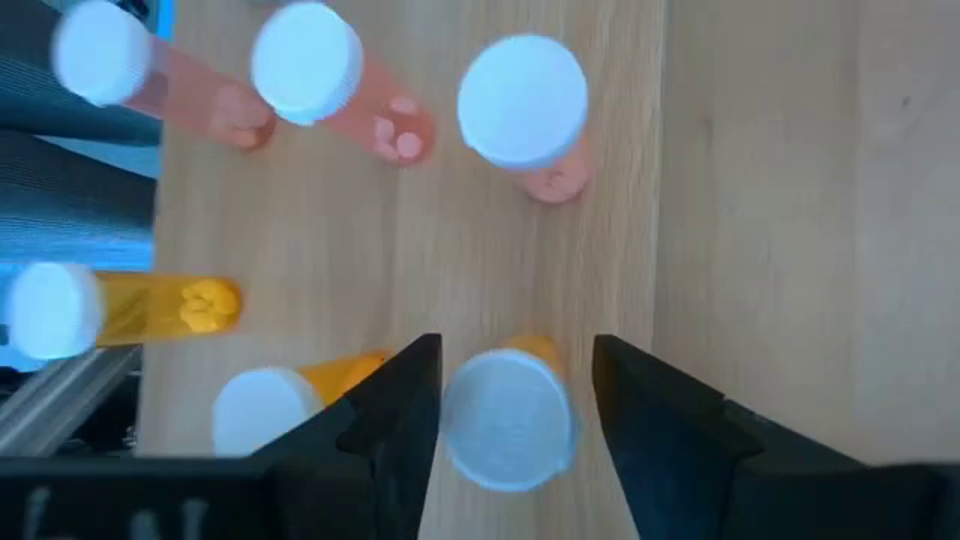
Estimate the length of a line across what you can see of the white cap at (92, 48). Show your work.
Real span ≈ 2.6 cm
Opposite edges: (55, 30), (148, 76)
Span in pixels = sqrt((148 - 55)^2 + (76 - 30)^2) = 104 px
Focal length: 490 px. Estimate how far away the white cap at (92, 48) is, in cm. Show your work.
Depth = focal length * real span / span in pixels = 490 * 2.6 / 104 = 12.2 cm
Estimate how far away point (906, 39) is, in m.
0.161
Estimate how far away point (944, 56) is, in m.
0.159
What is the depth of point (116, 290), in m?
0.140
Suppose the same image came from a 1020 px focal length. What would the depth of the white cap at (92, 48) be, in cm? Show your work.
Depth = focal length * real span / span in pixels = 1020 * 2.6 / 104 = 25.5 cm
